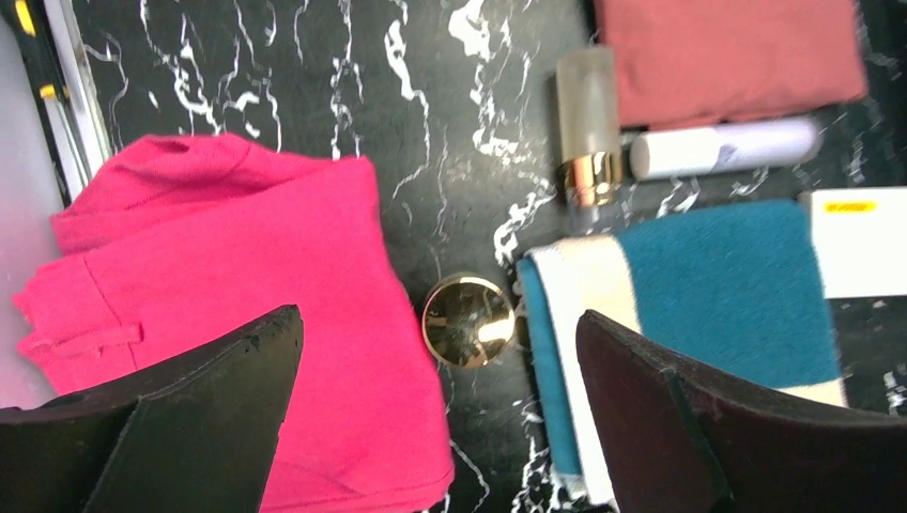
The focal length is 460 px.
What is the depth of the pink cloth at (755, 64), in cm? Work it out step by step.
Physical span: about 17.0 cm
Opposite edges: (616, 64), (861, 64)
Apparent span = 861 - 616 = 245 px
Distance = focal length * physical span / apparent span = 460 * 17.0 / 245 = 31.9 cm
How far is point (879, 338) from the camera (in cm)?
33.8
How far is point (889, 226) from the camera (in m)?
0.321
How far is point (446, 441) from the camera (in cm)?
29.5
